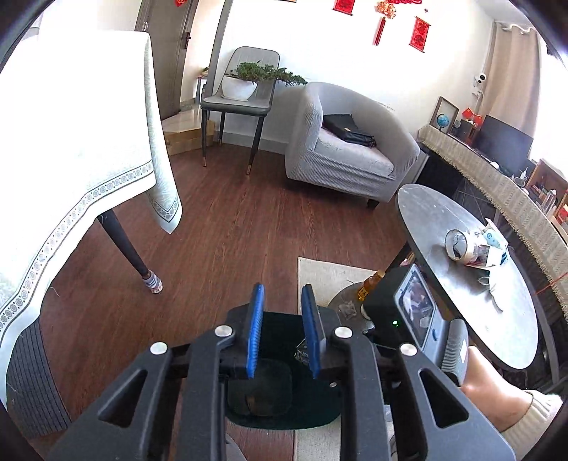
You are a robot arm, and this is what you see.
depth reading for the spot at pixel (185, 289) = 680 millimetres
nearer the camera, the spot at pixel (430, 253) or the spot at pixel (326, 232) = The spot at pixel (430, 253)
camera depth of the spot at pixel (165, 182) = 393 millimetres
